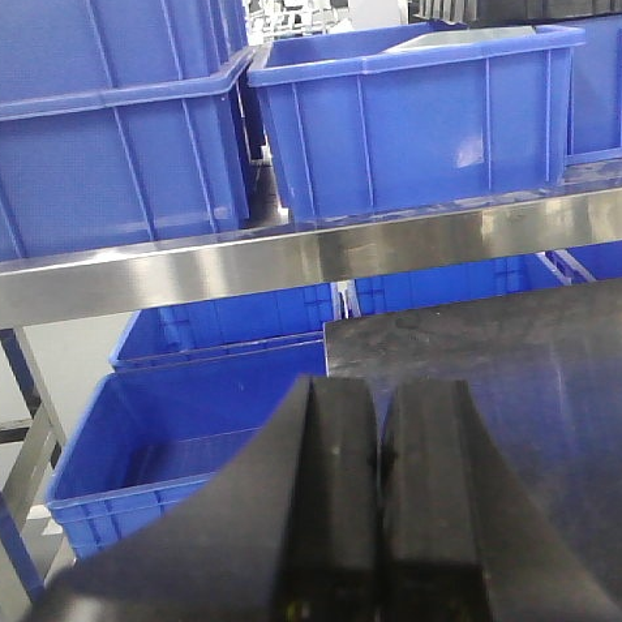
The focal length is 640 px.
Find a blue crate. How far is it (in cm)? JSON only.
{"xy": [97, 168], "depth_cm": 65.1}
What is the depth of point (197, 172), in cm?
66.3
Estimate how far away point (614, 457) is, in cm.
44.6
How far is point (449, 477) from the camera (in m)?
0.09
